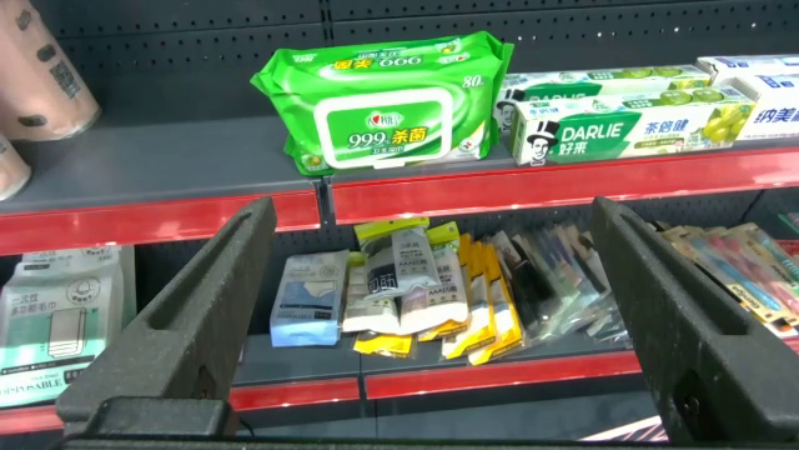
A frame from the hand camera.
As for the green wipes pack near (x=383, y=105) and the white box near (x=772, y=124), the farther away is the white box.
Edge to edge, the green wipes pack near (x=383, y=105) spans 10.6cm.
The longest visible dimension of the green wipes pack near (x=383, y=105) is 18.0cm.
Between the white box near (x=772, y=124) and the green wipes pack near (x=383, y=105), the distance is 40.2cm.
